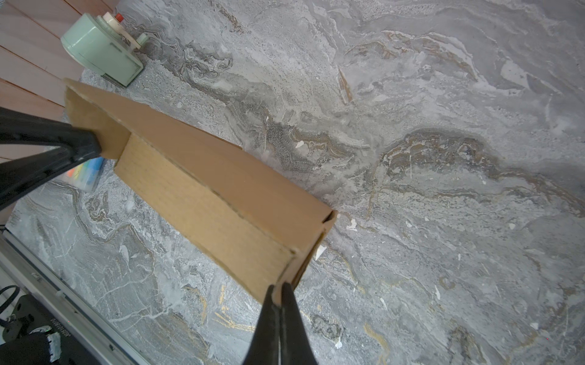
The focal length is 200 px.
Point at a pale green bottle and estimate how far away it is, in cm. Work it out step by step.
Location: (101, 53)
Edges: (89, 69), (122, 27)
Apparent span = √((122 - 89)² + (69 - 27)²) = 53 px
Actual span ≈ 8.2 cm
Depth = focal length · actual span / apparent span = 200 · 8.2 / 53 = 30.9 cm
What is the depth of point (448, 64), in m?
0.25
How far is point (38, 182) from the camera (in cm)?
12.2
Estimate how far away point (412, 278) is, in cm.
22.2
